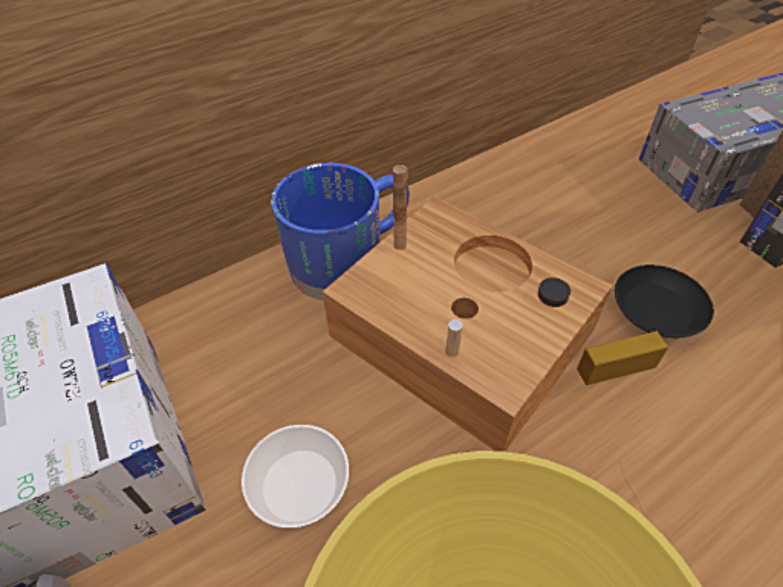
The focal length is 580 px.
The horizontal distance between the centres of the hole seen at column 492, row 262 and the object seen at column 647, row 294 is 13.0 cm.
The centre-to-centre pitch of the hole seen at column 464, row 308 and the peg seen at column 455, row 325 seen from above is 3.6 cm.
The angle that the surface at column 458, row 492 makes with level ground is 53°.
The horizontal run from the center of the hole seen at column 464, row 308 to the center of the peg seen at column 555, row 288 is 6.0 cm.
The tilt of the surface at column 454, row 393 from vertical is 0°.
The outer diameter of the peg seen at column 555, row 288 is 2.1 cm.
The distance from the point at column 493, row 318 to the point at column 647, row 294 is 15.2 cm.
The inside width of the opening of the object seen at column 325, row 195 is 7.2 cm.
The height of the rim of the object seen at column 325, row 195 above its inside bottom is 6.9 cm.
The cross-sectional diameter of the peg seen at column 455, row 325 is 0.8 cm.
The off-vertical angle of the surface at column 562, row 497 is 35°.
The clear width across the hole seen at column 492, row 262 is 5.5 cm.
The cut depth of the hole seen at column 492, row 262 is 1.2 cm.
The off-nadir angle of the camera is 40°.
